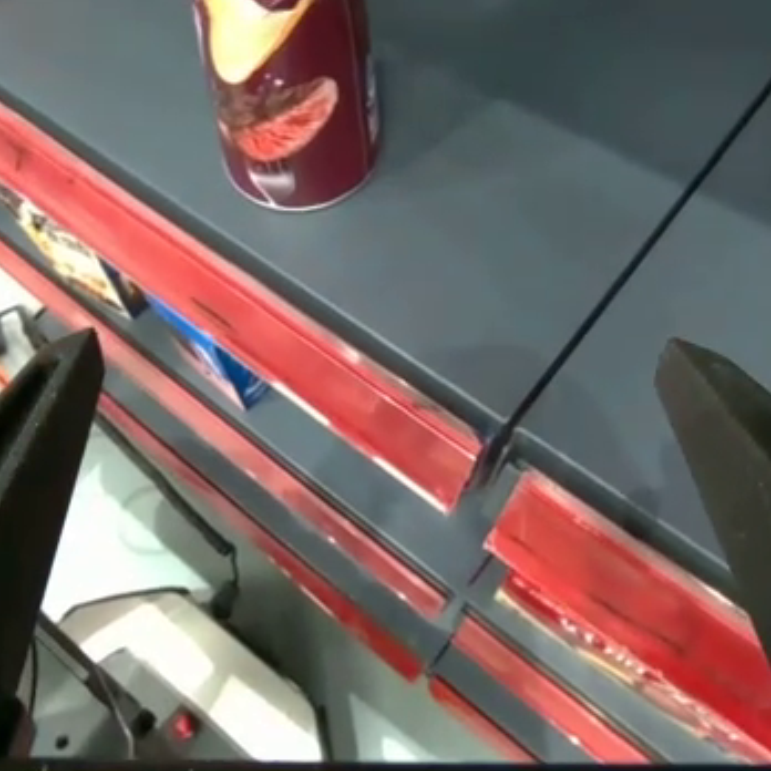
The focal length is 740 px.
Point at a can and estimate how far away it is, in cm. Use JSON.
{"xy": [284, 34], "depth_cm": 22.1}
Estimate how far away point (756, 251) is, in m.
0.281
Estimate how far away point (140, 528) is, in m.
1.325
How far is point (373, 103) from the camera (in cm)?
27.5
